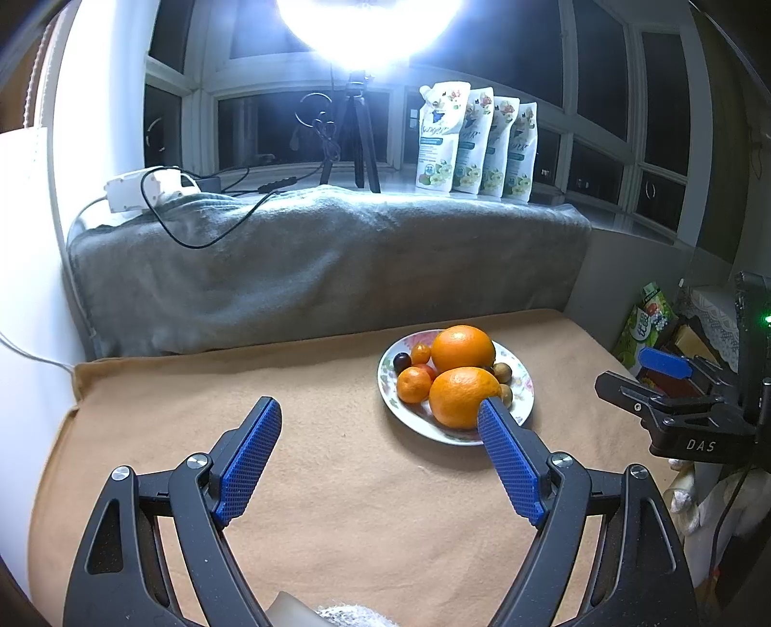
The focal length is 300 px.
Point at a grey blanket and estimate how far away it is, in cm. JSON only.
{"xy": [325, 260], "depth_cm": 32.6}
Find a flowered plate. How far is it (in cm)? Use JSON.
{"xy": [416, 416], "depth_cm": 28.3}
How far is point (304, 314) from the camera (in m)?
0.345
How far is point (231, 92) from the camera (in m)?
0.692
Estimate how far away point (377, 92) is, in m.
0.858
